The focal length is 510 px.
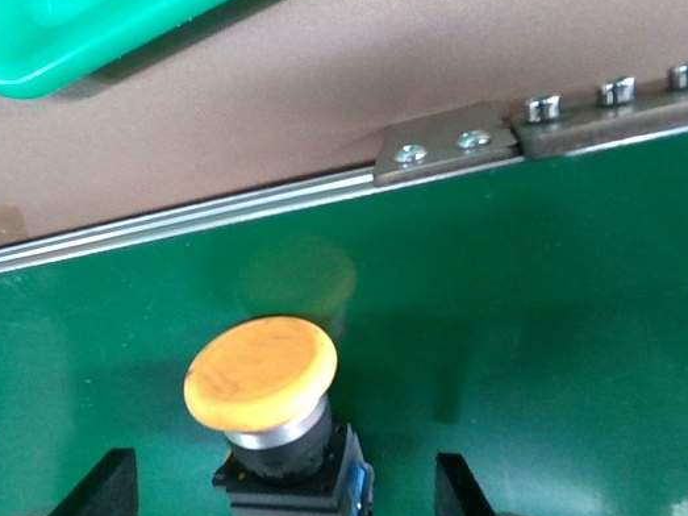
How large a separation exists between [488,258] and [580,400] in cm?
4.9

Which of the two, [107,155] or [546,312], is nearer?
[546,312]

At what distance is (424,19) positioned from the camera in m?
0.167

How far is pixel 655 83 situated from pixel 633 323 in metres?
0.085

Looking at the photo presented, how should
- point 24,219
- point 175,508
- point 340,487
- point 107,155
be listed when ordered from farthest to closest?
point 24,219, point 107,155, point 175,508, point 340,487

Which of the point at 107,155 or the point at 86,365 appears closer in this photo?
the point at 86,365

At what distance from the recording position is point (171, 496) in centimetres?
18.2

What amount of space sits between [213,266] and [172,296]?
0.057 feet

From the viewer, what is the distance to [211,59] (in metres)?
0.184

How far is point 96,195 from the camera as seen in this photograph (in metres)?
0.217

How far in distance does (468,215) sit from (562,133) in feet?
0.084

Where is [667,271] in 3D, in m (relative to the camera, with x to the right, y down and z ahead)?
(0.073, 0.003, 0.118)

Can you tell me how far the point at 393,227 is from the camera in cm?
12.4

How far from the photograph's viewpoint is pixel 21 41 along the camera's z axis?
0.181 m

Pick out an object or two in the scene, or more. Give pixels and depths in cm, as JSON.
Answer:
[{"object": "yellow-capped button", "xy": [275, 429], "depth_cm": 12.5}]

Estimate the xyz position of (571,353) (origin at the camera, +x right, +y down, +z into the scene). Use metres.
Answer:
(0.058, 0.024, 0.130)

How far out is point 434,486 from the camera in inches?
6.19

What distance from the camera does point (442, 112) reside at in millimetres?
177
